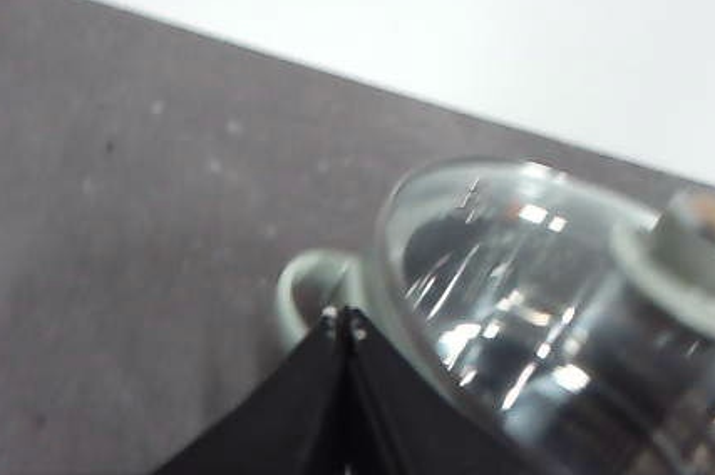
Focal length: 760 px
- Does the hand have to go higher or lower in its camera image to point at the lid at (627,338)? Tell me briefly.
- Direction: down.
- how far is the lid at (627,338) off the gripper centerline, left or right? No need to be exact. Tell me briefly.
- Best guess: 12 cm to the right.
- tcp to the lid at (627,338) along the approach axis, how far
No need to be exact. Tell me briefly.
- Estimated 16 cm.
